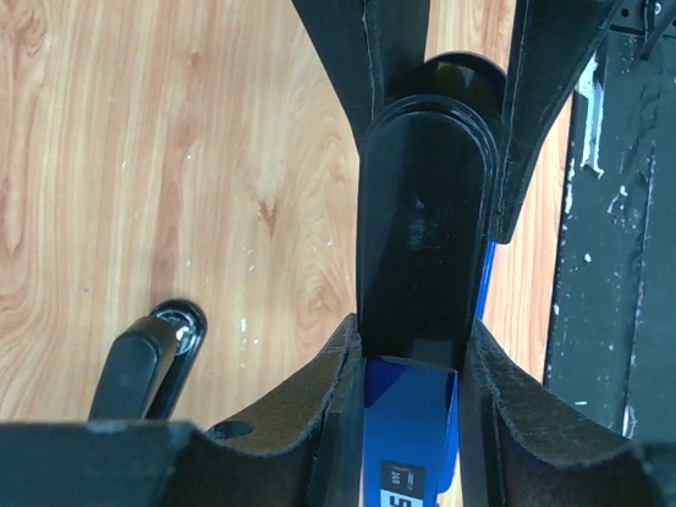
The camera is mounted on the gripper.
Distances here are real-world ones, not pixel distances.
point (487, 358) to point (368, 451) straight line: 60mm.
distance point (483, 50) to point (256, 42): 155mm.
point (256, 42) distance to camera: 364mm.
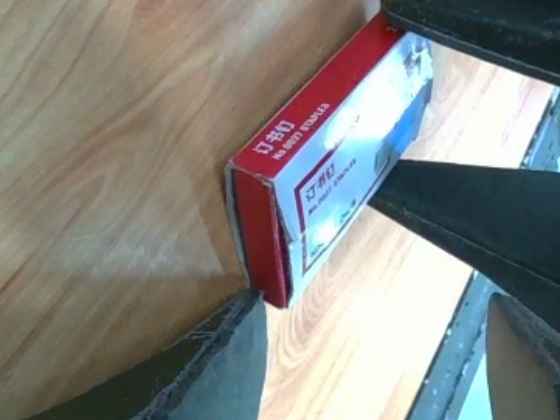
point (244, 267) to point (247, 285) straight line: 5mm.
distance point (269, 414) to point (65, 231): 99mm.
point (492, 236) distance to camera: 162mm.
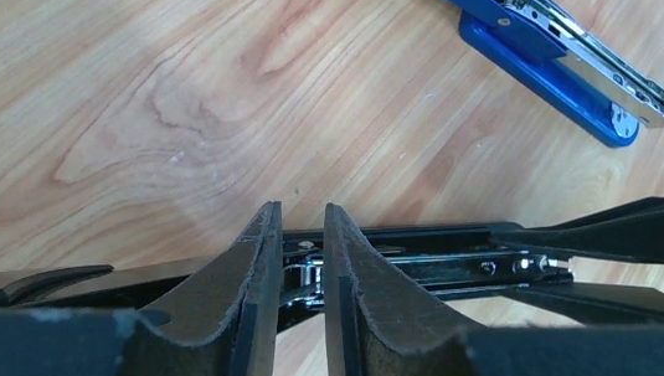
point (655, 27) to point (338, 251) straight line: 361mm.
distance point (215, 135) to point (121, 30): 50mm.
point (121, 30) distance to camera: 179mm.
